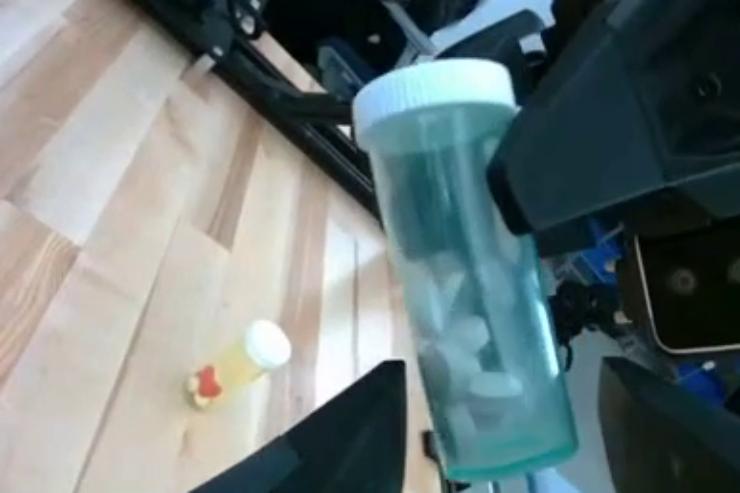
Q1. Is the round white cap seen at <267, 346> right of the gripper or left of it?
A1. left

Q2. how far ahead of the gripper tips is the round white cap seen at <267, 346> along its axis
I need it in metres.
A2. Roughly 0.204 m ahead of the tips.

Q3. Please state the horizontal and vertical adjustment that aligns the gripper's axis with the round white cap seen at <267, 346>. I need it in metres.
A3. Move the gripper 0.110 m left and 0.092 m down.

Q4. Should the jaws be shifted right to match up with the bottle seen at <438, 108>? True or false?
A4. false

